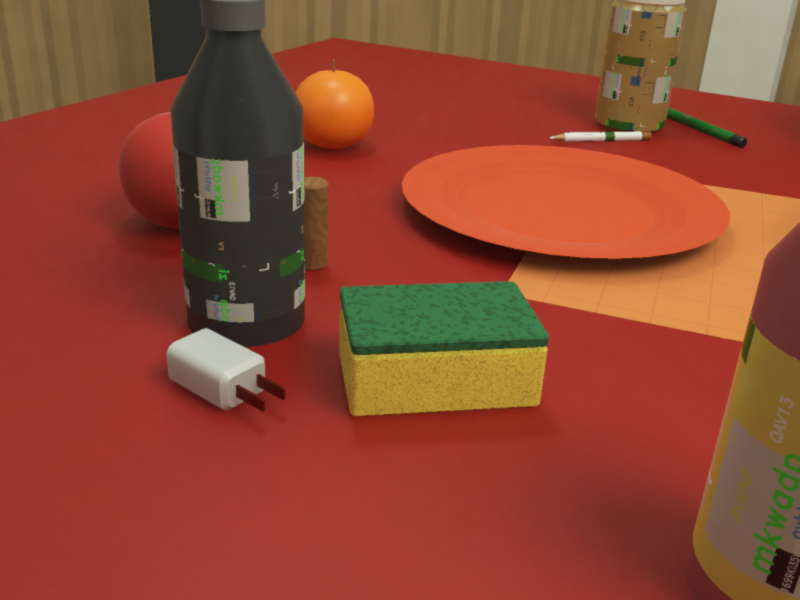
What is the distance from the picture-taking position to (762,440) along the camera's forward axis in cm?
26.2

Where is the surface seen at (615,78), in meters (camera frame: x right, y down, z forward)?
(0.212, -0.218, 0.836)

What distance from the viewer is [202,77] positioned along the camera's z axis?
40.0 centimetres

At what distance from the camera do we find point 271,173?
414mm

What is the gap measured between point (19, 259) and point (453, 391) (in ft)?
1.003

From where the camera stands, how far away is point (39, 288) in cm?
50.1

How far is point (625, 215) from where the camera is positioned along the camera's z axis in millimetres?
637

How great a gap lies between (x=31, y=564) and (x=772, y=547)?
255 millimetres

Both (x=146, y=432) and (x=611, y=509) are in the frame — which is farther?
(x=146, y=432)

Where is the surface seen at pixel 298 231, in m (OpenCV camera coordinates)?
(-0.053, -0.036, 0.444)

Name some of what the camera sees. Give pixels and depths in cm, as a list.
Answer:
- plug (220, 370): 38.9 cm
- bottle (240, 182): 40.9 cm

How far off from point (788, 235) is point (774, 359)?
0.039 metres

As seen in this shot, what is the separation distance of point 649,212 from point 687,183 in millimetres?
57

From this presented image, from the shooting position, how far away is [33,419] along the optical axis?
1.264ft

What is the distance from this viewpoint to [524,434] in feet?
1.283

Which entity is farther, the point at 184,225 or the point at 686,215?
the point at 686,215

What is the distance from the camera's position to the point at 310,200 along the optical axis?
516 mm

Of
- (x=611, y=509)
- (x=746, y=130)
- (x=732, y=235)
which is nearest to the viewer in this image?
(x=611, y=509)
